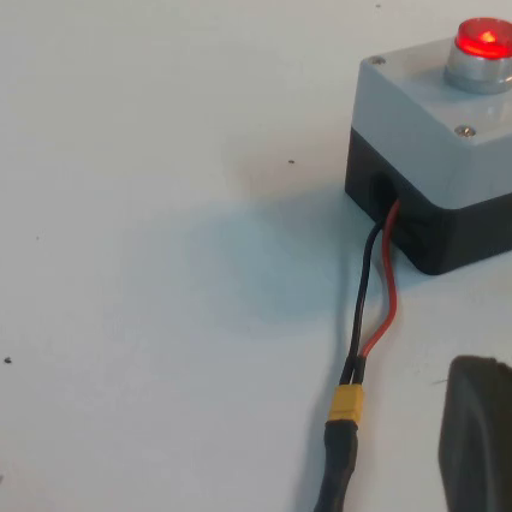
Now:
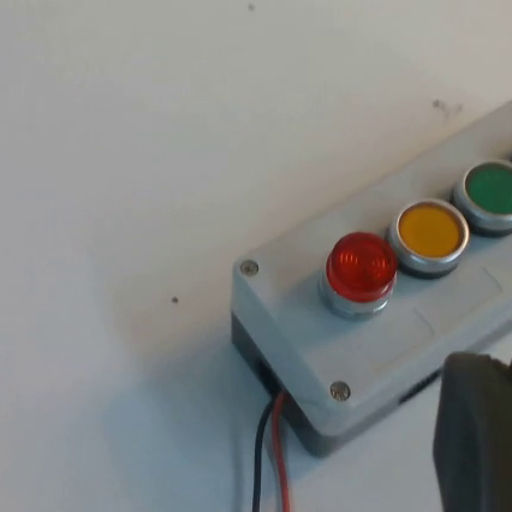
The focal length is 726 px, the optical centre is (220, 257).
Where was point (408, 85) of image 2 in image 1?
out of view
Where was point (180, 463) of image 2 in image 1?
[285, 268]
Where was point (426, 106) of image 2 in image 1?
out of view
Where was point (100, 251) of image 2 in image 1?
[225, 128]
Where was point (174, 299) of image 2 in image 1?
[291, 161]
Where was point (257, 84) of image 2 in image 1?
[381, 42]
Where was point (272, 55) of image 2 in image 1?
[395, 27]
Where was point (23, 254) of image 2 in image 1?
[156, 124]
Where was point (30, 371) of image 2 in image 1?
[150, 195]
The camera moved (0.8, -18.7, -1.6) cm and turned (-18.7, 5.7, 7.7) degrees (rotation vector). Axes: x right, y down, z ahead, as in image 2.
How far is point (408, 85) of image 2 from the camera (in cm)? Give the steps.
In image 1: out of view, so can't triangulate
Depth ≈ 40.9 cm
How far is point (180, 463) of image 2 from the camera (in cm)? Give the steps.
In image 1: (285, 268)
Lens distortion: small
With the camera's turn undone = (285, 268) rotated by (18.7, -5.7, -7.7) degrees = (198, 20)
Shift in y = 20 - 463 = -443 px
Pixels from centre = 20 - 257 = -237 px
Depth = (focal length · move down - pixels from centre · move ahead) / shift = (726 · (-18.7) - (-237) · (-1.6)) / (-443) = (-13576.2 - 379.2) / (-443) = -13955.4 / (-443) = 31.5 cm
